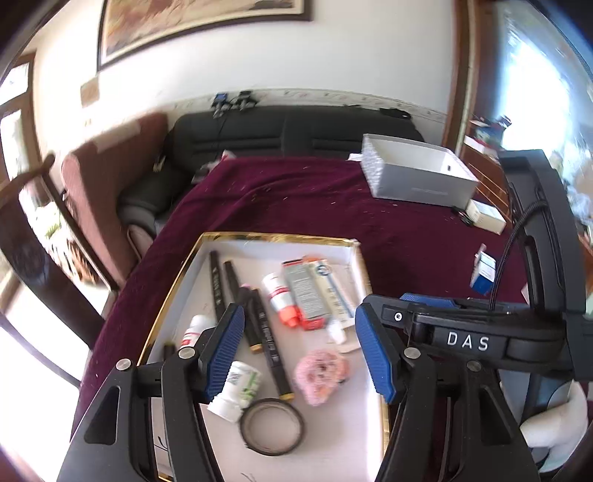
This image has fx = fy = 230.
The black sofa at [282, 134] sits 1313mm from the camera.
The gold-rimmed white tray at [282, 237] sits 317mm from the camera.
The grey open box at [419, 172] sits 431mm from the camera.
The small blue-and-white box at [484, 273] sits 278mm from the camera.
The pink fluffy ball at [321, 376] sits 181mm from the camera.
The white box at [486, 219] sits 422mm from the camera.
